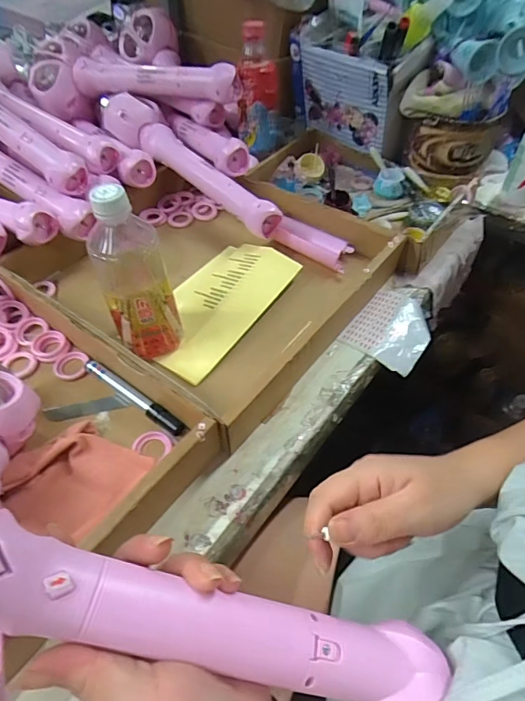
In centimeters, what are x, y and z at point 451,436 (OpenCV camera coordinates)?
(44.4, 20.1, 104.3)

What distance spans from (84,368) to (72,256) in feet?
0.60

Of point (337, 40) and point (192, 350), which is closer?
point (192, 350)

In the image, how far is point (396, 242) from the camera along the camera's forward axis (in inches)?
21.50

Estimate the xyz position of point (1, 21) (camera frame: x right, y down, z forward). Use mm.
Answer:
(-598, -752, 1014)

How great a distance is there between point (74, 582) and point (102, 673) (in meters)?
0.04

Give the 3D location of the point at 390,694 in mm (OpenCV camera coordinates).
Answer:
(67, 180, 233)

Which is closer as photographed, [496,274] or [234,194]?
[234,194]

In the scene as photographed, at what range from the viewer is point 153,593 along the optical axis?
0.709ft

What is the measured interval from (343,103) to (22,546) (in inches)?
28.09

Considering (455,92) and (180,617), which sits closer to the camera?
(180,617)

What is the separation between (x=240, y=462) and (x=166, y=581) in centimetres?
19.8

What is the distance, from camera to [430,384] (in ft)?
3.28

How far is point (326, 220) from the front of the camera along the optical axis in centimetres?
60.7

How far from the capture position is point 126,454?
410 millimetres

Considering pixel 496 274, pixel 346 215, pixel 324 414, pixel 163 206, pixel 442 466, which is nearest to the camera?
pixel 442 466

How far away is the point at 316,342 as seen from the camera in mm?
466

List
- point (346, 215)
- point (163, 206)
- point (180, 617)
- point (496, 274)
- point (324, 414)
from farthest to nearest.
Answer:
point (496, 274)
point (163, 206)
point (346, 215)
point (324, 414)
point (180, 617)

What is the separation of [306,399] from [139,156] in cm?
41.4

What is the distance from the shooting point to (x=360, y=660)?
0.762 ft

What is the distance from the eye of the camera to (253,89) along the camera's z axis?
25.24 inches

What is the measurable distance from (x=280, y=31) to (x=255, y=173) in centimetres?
20.5

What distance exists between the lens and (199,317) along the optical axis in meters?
0.53
